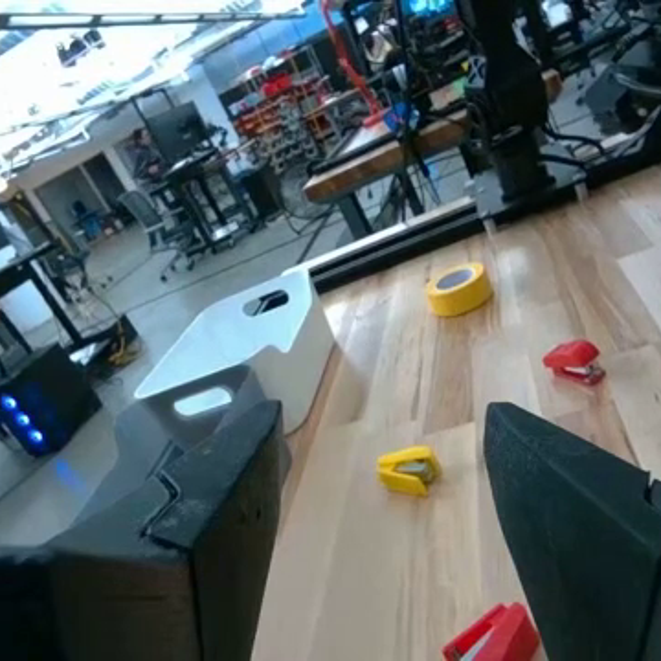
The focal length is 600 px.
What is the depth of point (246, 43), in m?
4.939
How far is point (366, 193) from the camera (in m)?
1.956
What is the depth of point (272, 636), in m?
0.332
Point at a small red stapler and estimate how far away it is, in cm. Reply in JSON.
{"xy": [570, 358], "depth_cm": 40.2}
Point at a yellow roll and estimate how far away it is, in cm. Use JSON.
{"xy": [456, 291], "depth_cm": 56.2}
